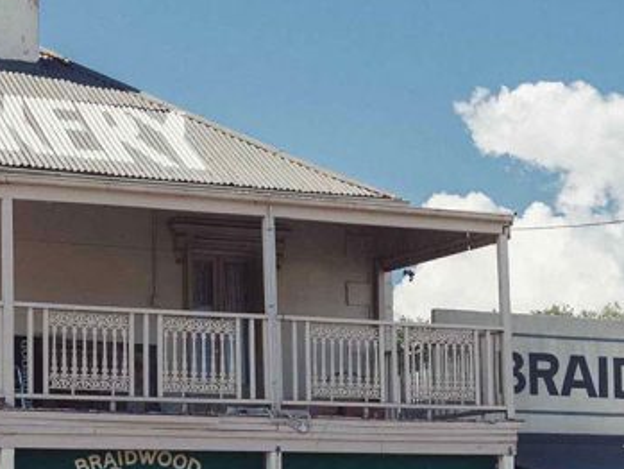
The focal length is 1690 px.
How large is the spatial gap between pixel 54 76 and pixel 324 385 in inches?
218

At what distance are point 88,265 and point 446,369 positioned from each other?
420cm

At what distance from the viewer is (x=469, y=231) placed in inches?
703

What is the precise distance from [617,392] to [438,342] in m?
3.89

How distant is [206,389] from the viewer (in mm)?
16600

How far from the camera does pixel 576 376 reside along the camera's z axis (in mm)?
20816

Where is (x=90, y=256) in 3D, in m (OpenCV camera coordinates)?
(-2.49, 0.25, 18.97)

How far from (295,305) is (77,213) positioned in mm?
2899

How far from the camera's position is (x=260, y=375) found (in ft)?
63.1

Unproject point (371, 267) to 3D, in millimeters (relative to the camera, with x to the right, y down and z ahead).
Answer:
(718, 404, 20554)

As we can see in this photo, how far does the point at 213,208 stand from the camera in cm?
1645

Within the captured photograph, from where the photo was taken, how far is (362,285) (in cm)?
2048

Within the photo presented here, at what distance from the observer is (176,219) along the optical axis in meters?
19.3

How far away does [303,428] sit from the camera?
1650cm

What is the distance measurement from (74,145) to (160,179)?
1591mm

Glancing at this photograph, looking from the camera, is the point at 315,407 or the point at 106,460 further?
the point at 315,407

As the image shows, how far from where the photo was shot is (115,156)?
1793 centimetres

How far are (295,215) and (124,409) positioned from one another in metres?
2.71

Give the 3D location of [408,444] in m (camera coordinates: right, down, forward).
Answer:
(0.99, 2.15, 17.16)

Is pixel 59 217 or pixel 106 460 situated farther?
pixel 59 217
